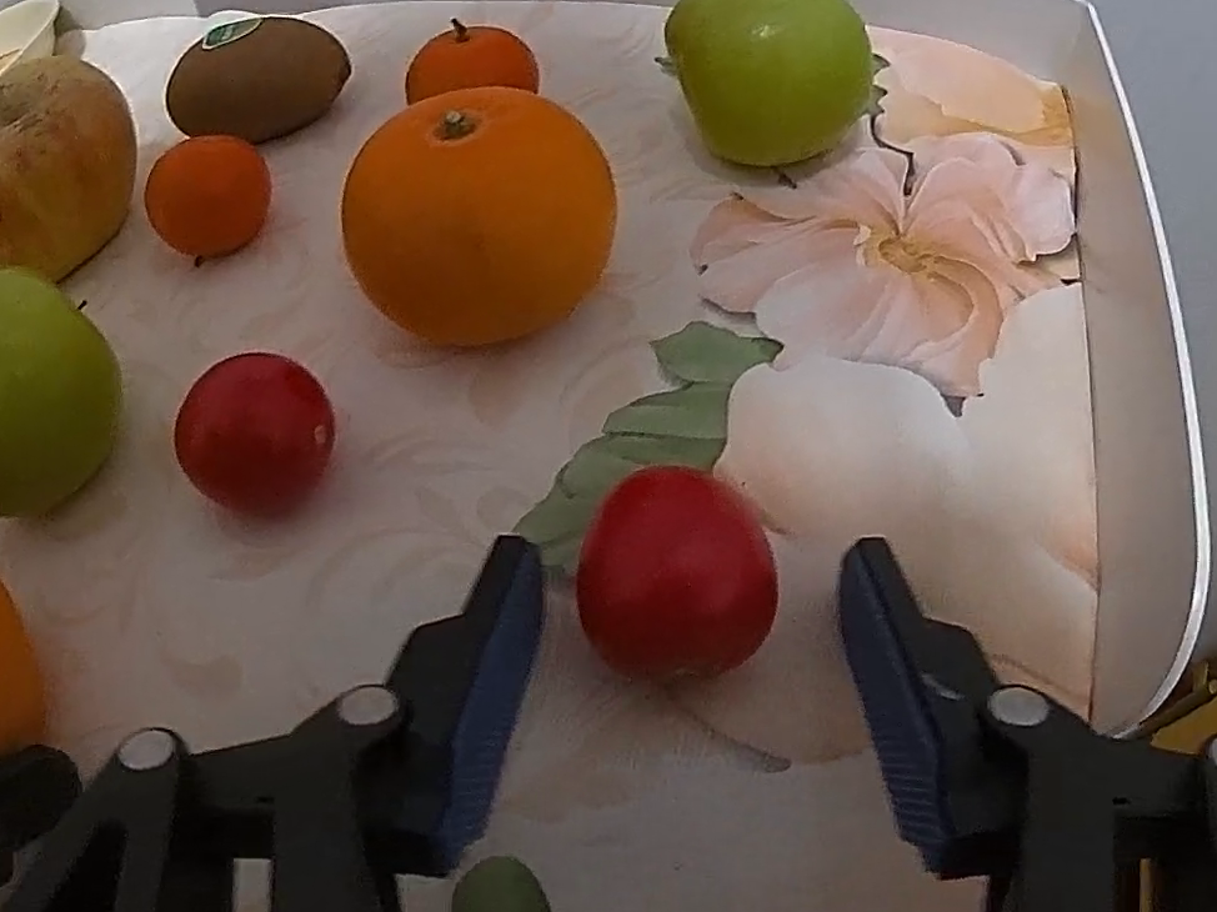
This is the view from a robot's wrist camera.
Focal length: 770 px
Prompt: Which side of the small red fruit near (679,586), left or right as the camera sees it, would you poke so that it slides farther from the kiwi? Answer in JSON.
Response: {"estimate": "left"}

Prompt: If the kiwi and the green apple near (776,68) are sorted by x with reverse=True, which ends up last, the green apple or the kiwi? Answer in JSON.
Response: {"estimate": "the kiwi"}

Prompt: When painting this scene from back to front, would the small red fruit near (679,586) be painted after the kiwi? Answer in JSON.
Response: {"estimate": "yes"}

